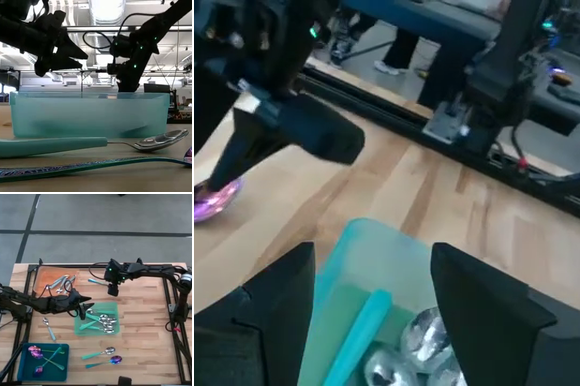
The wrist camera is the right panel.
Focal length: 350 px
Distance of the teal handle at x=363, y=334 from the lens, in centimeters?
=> 25.3 cm
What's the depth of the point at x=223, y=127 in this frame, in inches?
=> 16.6 in
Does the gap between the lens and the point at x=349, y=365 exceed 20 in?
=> no
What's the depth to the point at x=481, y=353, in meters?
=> 0.079 m
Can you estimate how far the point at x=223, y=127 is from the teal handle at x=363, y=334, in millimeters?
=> 319 mm
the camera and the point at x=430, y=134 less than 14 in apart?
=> no
